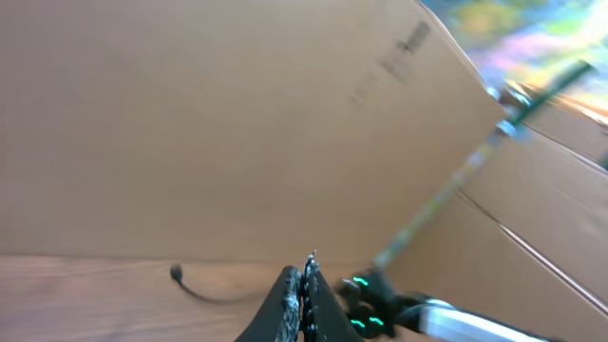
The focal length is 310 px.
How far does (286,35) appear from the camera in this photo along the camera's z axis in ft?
1.761

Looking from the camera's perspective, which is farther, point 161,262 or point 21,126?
point 161,262

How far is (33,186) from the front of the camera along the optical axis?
1.583 feet

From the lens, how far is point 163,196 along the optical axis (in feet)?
1.998

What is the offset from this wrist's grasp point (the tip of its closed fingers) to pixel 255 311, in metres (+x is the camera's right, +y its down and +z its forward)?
(-0.117, 0.297, 0.634)

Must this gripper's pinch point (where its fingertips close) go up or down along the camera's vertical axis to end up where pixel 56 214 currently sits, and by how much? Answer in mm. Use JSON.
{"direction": "down", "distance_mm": 39}

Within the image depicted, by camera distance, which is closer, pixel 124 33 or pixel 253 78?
pixel 124 33

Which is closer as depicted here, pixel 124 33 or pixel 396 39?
pixel 124 33

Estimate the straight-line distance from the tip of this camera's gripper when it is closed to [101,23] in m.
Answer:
0.473

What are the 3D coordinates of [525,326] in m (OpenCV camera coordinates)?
(0.683, 0.478, 0.944)

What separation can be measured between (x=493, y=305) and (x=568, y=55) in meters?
0.860

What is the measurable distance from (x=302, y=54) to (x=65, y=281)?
0.589 m

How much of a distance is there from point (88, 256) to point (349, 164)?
61.5 centimetres

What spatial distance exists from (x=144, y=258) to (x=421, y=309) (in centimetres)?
57.9

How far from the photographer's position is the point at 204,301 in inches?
26.37

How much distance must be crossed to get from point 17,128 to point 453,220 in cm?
123.5

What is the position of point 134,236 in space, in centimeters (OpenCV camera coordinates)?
(-34.9, 13.2, 62.8)

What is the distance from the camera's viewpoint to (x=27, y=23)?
14.72 inches

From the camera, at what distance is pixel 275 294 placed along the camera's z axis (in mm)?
73

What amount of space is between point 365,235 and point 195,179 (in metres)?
0.681

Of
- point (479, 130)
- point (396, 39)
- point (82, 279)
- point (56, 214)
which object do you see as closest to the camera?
point (56, 214)

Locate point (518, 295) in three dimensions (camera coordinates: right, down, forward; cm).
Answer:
(68.0, 39.5, 97.3)

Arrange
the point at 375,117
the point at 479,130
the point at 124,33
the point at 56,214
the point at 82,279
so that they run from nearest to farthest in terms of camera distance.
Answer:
the point at 124,33
the point at 56,214
the point at 82,279
the point at 375,117
the point at 479,130

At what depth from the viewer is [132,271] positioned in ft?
2.075

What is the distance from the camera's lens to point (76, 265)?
575 mm

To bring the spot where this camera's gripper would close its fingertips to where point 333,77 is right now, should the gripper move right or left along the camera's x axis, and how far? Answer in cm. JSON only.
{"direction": "right", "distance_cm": 6.1}

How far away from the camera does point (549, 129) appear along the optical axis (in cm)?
100.6
